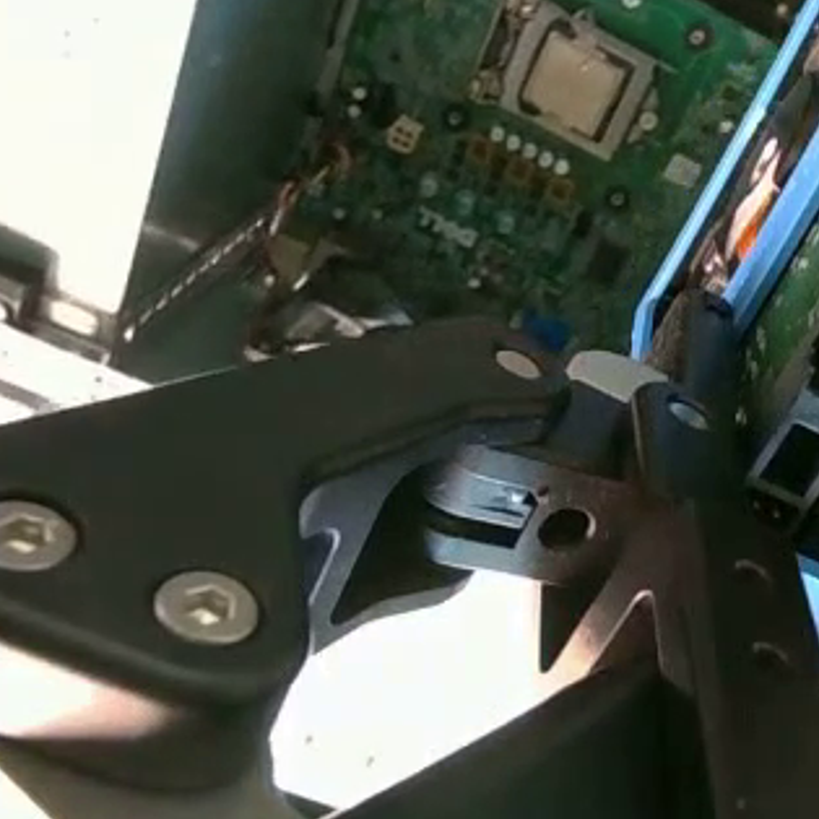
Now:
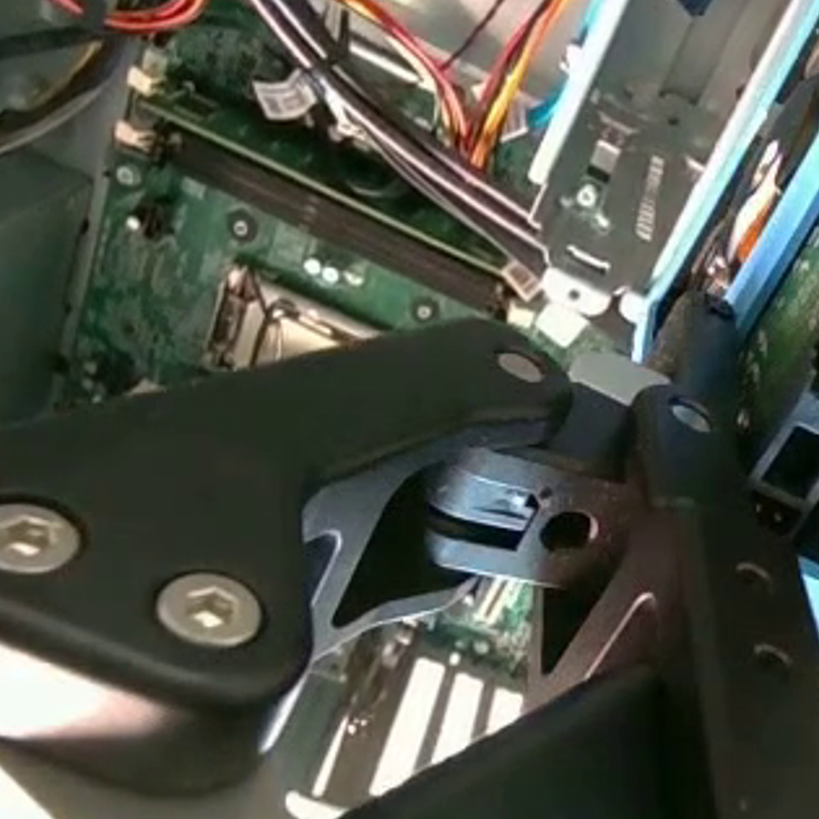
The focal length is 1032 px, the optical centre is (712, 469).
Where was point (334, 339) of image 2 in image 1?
[609, 64]
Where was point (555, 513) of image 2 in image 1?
moved
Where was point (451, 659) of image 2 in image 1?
hidden
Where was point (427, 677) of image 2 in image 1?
hidden
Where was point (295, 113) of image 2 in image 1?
out of view
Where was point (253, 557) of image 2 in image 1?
on the gripper
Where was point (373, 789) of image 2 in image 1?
hidden
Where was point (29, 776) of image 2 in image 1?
on the gripper
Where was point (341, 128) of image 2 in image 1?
out of view
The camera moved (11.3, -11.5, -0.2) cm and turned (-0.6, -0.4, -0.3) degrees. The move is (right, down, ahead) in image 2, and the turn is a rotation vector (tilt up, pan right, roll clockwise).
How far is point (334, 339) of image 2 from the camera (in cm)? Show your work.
In image 1: (609, 64)
Lens distortion: small
With the camera's turn undone = (609, 64) rotated by (0.6, 0.4, 0.3) degrees = (618, 51)
Disparity in y = 51 - 339 = -288 px
Pixels from centre = 51 - 469 = -418 px
Depth = (focal length × move down - pixels from centre × move ahead) / disparity = (1032 × (-11.5) - (-418) × (-0.2)) / (-288) = (-11868 - 83.6) / (-288) = -11951.6 / (-288) = 41.5 cm
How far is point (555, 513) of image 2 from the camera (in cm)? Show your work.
In image 1: it moved, so can't triangulate
Depth by eye ≈ 11.3 cm
